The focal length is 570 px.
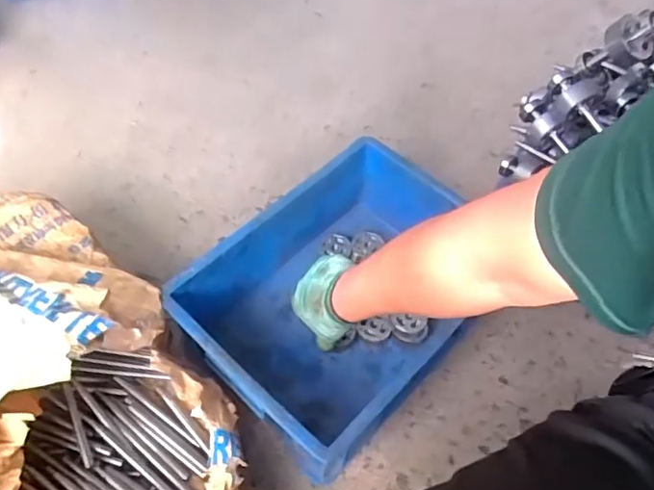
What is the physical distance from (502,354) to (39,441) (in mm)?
622

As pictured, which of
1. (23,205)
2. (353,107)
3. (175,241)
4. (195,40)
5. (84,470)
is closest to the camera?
(84,470)

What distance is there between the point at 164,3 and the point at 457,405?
1.111 meters

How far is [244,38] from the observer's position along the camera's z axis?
1280mm

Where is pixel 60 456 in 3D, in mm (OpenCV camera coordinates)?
(-318, 253, 676)

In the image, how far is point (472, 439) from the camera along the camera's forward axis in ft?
2.465

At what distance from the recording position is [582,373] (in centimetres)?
80.8

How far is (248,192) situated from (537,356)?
20.98 inches

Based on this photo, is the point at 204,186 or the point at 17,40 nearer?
the point at 204,186

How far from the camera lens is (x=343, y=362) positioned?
31.68 inches

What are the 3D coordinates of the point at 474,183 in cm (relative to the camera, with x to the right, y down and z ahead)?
(26.5, -11.1, 103.0)

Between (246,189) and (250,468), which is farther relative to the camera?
(246,189)

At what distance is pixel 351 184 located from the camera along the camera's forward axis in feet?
2.943

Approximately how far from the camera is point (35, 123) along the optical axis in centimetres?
105.2

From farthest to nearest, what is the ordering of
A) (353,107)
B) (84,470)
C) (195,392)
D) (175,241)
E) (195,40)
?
(195,40) → (353,107) → (175,241) → (84,470) → (195,392)

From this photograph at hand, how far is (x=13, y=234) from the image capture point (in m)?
0.738

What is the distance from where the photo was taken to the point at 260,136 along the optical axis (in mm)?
1055

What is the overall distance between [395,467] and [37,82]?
3.157ft

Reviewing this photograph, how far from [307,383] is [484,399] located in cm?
24.8

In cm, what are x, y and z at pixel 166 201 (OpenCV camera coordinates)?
(-27.1, -7.3, 96.5)

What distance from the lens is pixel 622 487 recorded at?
32.8 centimetres

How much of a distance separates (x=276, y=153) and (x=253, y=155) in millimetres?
43

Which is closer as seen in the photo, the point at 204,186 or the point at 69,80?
the point at 204,186
